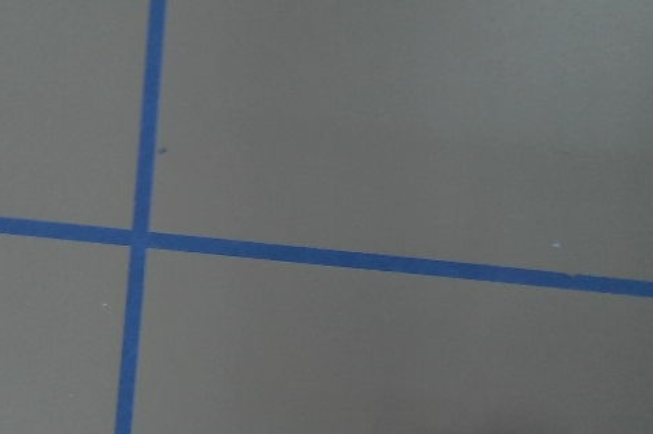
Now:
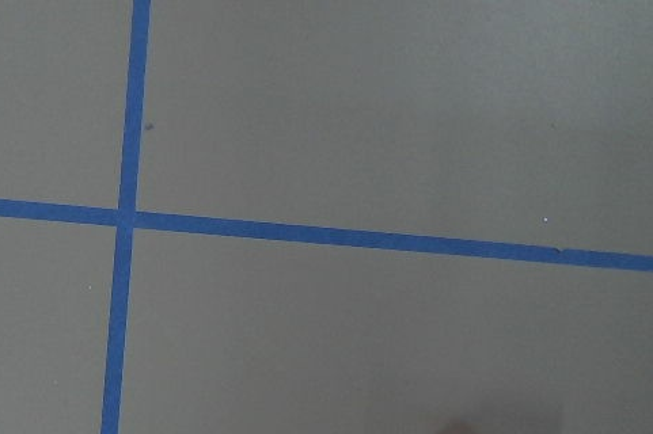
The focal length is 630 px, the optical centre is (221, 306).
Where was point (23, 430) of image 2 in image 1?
out of view
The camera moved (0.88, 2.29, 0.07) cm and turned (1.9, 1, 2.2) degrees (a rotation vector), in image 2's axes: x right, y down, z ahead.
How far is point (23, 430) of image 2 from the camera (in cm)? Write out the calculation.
Same point in image 1: out of view, so can't triangulate
Depth: about 37.1 cm
